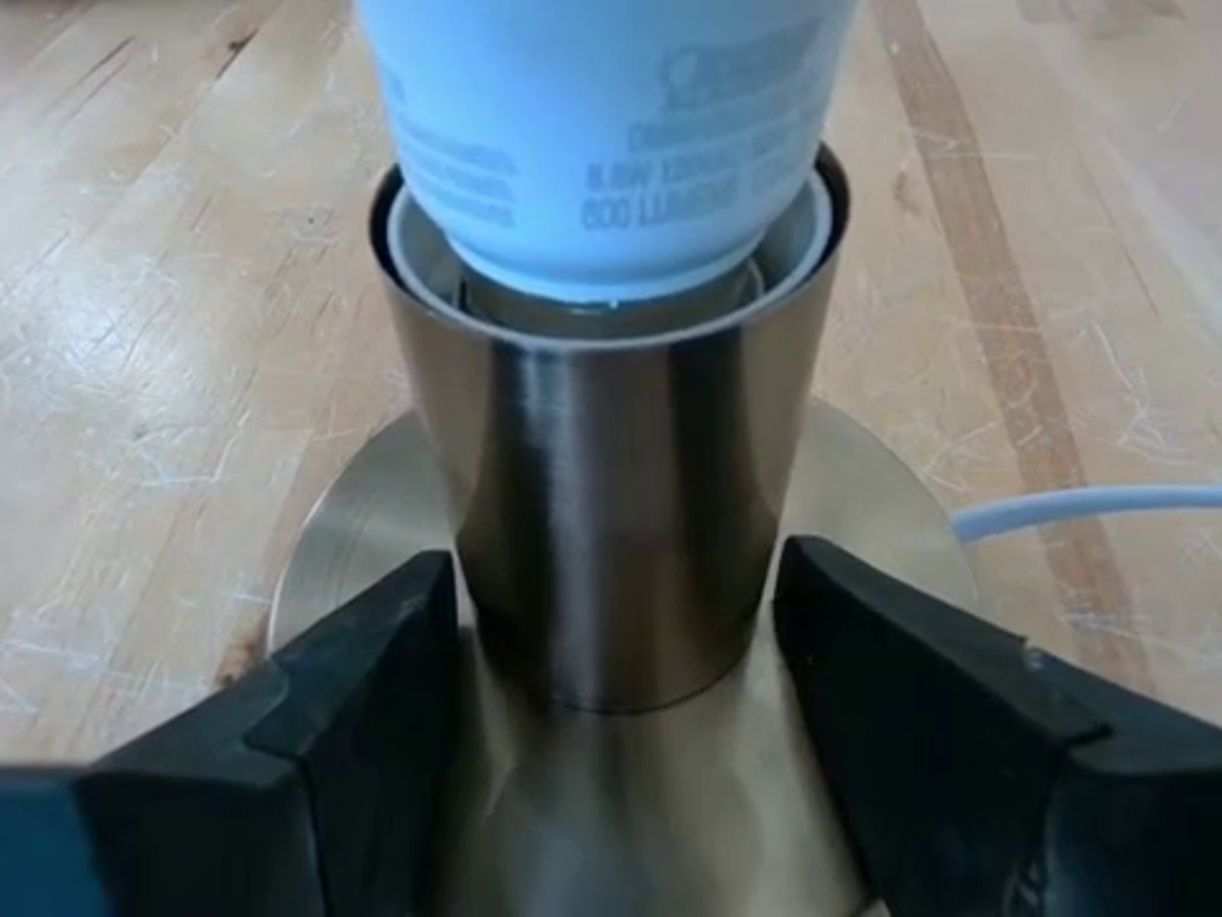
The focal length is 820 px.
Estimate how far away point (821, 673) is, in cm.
9.6
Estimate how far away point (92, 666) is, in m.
0.123
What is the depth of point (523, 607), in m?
0.092
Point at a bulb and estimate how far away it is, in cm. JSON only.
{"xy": [607, 123], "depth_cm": 5.3}
